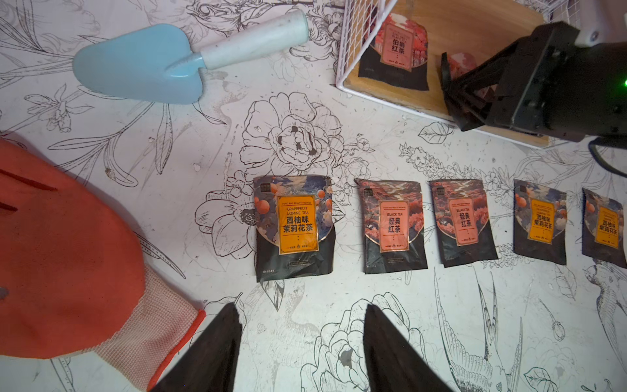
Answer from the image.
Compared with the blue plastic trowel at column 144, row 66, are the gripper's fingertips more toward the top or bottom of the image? Bottom
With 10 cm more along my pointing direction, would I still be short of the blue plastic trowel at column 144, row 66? Yes
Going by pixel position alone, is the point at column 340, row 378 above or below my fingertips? Below
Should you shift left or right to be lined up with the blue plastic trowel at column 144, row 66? Left
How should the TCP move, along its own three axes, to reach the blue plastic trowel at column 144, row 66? Left 13.9 cm; up 9.4 cm; forward 15.7 cm
